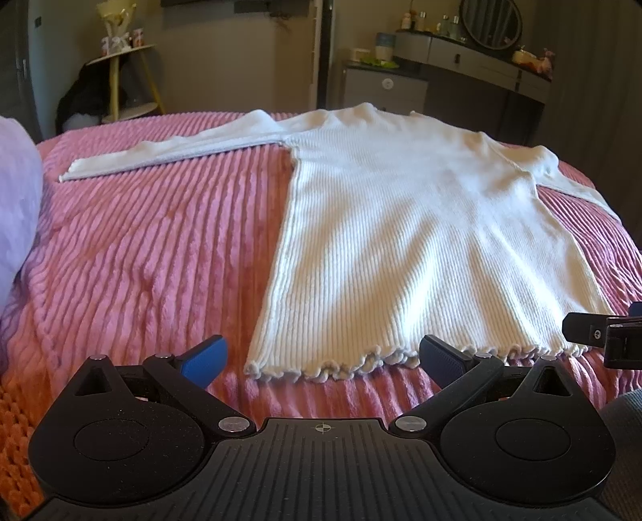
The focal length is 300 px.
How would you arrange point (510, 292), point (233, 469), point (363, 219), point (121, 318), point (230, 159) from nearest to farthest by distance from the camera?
1. point (233, 469)
2. point (121, 318)
3. point (510, 292)
4. point (363, 219)
5. point (230, 159)

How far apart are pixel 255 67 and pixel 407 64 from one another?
910mm

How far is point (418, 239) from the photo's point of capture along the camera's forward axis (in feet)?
0.93

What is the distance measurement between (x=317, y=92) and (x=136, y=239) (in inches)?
59.13

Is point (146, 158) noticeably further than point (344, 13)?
No

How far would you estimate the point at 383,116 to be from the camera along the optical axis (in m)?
0.56

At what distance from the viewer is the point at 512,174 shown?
1.430ft

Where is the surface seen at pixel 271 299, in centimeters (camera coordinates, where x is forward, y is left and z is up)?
(22.1, 3.8, -2.4)

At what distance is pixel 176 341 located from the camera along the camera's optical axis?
193 millimetres

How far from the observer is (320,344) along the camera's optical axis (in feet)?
0.66

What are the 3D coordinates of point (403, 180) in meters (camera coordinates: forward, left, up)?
(0.371, -0.104, 0.111)

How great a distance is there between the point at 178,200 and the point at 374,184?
0.750 feet

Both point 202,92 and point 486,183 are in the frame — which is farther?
point 202,92

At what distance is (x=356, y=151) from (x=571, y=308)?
13.98 inches

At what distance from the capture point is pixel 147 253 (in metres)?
0.24

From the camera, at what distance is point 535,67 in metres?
1.16

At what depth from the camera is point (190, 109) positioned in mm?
1686

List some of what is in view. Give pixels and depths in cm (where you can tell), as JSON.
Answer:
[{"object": "round mirror", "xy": [489, 24]}, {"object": "pink ribbed bedspread", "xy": [140, 249], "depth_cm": 23.9}, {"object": "lilac pillow", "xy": [15, 209]}, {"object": "grey cabinet", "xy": [384, 92], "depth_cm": 127.4}, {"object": "yellow-legged side table", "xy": [114, 85], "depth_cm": 116.4}]
